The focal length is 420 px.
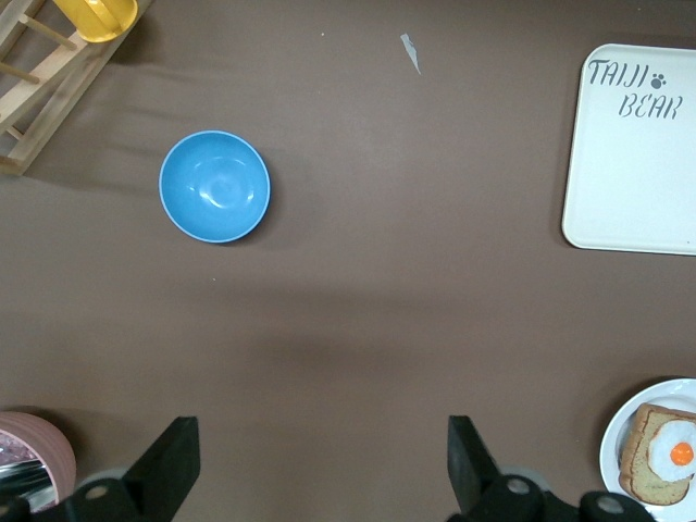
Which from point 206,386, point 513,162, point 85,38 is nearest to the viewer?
point 85,38

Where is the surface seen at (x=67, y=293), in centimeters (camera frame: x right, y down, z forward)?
(-39.2, 3.8, 57.7)

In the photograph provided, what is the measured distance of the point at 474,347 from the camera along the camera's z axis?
0.598 meters

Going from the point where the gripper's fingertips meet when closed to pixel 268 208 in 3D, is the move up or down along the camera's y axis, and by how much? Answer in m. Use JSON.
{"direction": "up", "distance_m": 0.139}

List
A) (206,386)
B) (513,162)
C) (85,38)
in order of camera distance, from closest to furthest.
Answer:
(85,38)
(513,162)
(206,386)

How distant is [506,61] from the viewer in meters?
0.544

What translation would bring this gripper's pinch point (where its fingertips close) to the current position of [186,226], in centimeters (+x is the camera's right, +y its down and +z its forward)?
(-19.6, -11.1, 36.1)

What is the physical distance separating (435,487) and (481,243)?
37.1 centimetres

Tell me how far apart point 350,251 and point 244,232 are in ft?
0.470

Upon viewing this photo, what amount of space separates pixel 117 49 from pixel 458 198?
1.580 feet

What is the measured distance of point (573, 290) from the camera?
0.589m

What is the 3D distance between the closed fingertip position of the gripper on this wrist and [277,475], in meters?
0.529

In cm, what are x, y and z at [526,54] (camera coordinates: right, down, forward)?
(22.8, -27.4, 54.3)

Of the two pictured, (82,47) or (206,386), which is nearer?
(82,47)

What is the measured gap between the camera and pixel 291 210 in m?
0.566

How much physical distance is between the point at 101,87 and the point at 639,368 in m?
0.837

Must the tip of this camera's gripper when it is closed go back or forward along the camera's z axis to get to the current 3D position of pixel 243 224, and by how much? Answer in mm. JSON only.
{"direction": "forward", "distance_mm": 380}

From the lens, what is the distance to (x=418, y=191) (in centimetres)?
56.6

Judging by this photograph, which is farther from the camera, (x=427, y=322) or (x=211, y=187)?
(x=427, y=322)

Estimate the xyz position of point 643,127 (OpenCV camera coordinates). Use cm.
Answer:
(38.9, -18.4, 55.6)

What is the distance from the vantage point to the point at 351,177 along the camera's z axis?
1.842 ft

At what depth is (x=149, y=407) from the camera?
23.71 inches

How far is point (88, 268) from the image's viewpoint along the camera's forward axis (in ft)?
1.878

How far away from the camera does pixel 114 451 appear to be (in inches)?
24.07

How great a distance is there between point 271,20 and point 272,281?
1.106ft

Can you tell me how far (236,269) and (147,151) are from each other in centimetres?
19.3

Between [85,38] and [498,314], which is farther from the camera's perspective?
[498,314]
